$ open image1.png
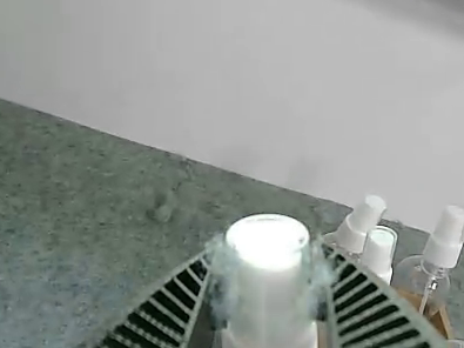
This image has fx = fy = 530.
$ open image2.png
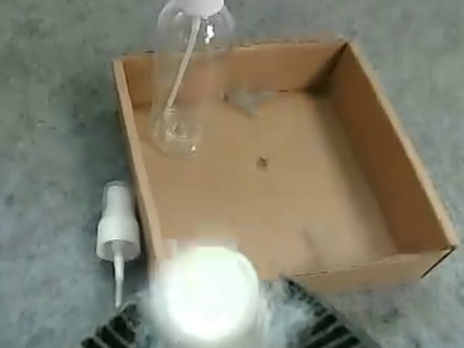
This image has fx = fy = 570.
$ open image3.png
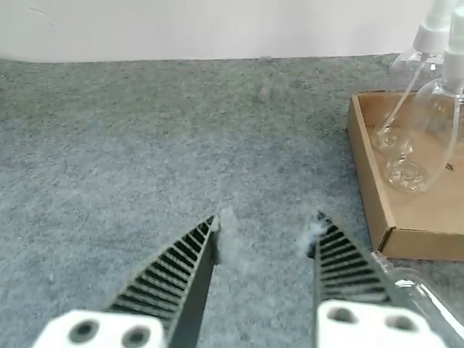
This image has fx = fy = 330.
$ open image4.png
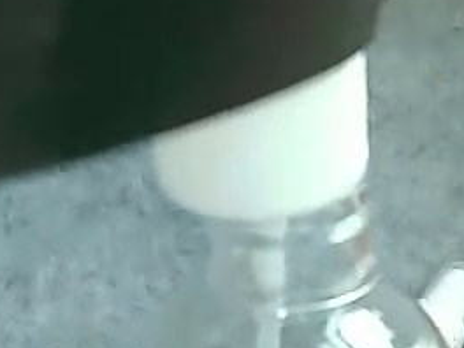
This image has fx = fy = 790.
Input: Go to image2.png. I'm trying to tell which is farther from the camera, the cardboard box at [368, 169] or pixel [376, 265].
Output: the cardboard box at [368, 169]
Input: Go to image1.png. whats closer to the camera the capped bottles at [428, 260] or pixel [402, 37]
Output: the capped bottles at [428, 260]
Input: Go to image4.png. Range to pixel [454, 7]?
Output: approx. 40.5cm
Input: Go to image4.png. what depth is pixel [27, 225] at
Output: approx. 31.8cm
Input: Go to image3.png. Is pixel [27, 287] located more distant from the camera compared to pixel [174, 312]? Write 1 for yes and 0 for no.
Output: 1
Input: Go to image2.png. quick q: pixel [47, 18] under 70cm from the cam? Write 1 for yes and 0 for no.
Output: 1
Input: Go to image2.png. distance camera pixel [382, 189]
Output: approx. 41.7cm
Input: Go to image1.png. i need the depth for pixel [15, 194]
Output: approx. 43.5cm
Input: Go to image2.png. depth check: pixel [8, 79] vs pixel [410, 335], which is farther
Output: pixel [8, 79]
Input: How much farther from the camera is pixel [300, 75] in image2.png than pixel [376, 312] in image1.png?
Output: 35.9cm
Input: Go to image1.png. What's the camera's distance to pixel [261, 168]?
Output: approx. 53.7cm
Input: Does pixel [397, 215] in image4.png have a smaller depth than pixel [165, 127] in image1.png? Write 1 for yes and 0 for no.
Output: 1
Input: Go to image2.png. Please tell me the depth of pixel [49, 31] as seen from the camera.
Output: approx. 46.8cm
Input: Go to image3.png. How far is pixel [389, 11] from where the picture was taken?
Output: approx. 38.5cm
